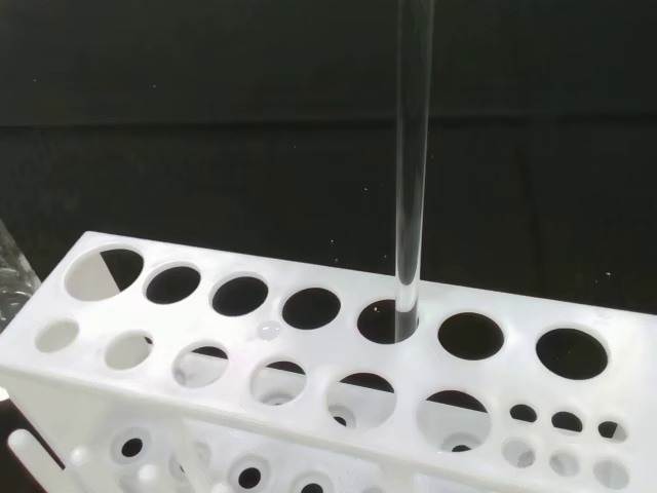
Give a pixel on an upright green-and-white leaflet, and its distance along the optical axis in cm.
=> I don't see an upright green-and-white leaflet.
So how far away from us is the point at (557,161) in this picture? [cm]
=> Roughly 41.4 cm.
Point to the white plastic test tube rack, then give the depth in cm.
=> (309,412), 19.7 cm
